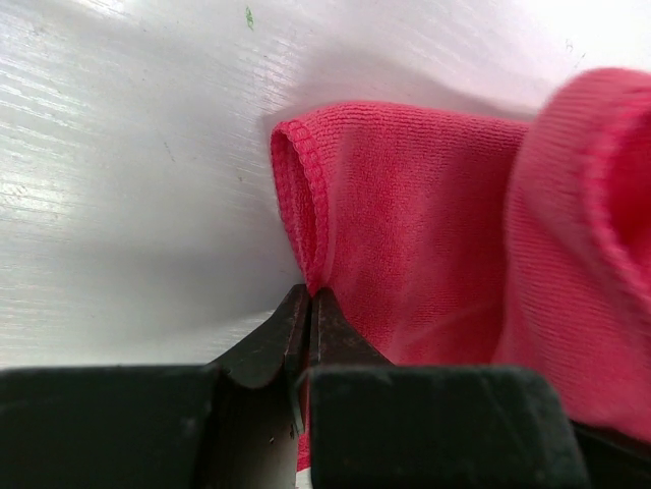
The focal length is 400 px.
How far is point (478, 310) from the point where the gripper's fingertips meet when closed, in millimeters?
71

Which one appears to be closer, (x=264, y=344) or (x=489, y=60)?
(x=264, y=344)

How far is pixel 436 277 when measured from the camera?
0.155m

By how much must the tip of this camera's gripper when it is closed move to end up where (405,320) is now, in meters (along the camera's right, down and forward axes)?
(0.037, 0.012, 0.009)

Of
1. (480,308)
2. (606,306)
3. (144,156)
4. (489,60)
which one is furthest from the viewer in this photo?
(480,308)

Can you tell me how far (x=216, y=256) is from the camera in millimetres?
129

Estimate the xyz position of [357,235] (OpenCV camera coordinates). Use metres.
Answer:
(0.010, -0.005, 0.137)

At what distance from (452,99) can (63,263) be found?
0.133m

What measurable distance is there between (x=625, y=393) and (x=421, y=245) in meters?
0.075

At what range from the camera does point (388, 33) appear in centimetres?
11.9

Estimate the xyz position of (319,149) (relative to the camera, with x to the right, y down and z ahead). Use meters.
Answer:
(-0.002, -0.029, 0.116)

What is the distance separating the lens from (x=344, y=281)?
0.143 m

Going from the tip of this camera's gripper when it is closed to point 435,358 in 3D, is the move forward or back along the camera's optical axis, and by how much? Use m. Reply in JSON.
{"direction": "forward", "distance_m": 0.021}

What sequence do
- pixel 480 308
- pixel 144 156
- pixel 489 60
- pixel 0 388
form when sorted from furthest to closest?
pixel 480 308
pixel 489 60
pixel 144 156
pixel 0 388

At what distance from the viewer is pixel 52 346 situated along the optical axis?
0.121m

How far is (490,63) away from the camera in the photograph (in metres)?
0.136

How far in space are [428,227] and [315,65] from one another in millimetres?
68

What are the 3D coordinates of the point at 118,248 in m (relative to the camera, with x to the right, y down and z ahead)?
(-0.062, -0.001, 0.116)

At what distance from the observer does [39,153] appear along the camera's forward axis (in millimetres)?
100

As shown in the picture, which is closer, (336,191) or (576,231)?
(576,231)

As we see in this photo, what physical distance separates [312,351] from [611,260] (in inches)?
2.62

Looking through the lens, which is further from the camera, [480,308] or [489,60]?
[480,308]

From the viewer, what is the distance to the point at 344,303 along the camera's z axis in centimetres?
14.6

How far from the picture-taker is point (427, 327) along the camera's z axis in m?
0.163

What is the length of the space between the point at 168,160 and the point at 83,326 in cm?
5.9

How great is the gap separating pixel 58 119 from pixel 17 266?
42 mm

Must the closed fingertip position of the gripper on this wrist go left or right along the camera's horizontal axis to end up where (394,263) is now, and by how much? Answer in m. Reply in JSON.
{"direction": "right", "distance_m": 0.030}
